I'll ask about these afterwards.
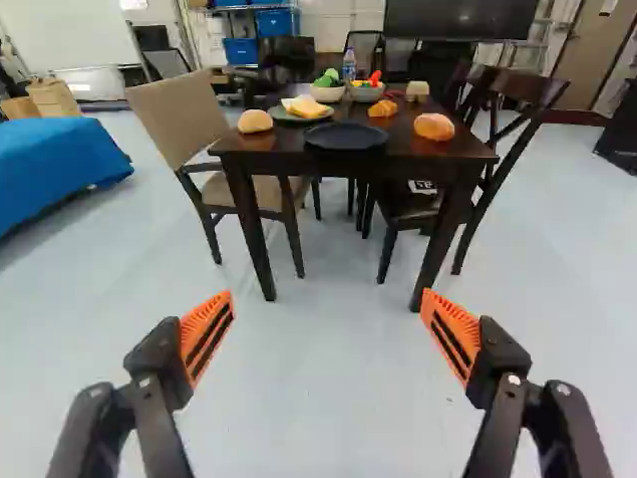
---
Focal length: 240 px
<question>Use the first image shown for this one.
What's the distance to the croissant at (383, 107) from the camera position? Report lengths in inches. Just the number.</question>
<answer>34.3</answer>
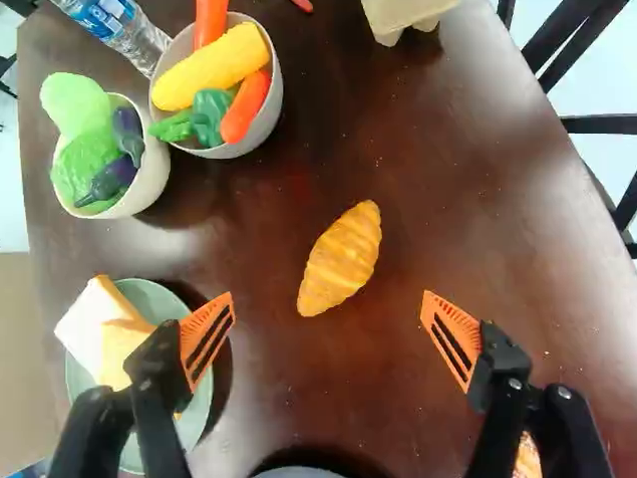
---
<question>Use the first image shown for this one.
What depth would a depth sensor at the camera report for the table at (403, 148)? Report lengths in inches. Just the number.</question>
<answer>24.9</answer>
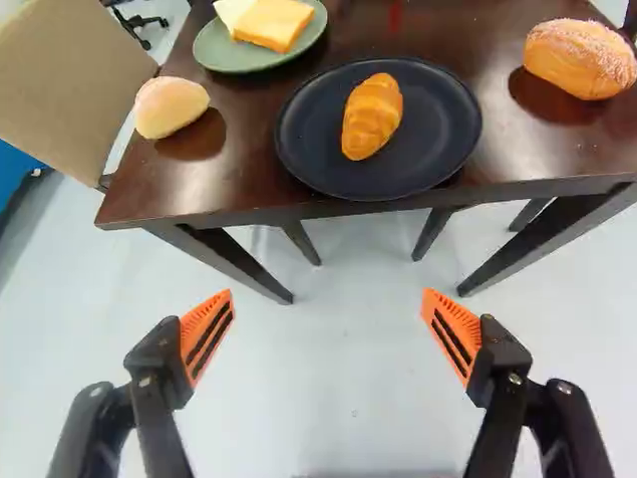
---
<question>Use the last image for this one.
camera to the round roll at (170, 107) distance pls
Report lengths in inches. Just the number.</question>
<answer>12.6</answer>
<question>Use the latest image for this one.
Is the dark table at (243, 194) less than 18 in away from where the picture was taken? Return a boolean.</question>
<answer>true</answer>
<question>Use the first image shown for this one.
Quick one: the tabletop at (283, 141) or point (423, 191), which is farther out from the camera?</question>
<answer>point (423, 191)</answer>
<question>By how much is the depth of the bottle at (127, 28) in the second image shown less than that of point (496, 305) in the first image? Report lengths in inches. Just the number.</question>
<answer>28.3</answer>
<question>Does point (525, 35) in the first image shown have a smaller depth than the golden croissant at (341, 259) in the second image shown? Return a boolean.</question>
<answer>false</answer>
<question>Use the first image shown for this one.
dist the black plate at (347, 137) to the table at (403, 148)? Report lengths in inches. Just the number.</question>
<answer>6.6</answer>
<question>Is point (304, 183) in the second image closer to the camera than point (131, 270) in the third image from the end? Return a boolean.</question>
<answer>true</answer>
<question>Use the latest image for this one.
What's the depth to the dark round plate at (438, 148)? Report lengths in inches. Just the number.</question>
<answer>10.5</answer>
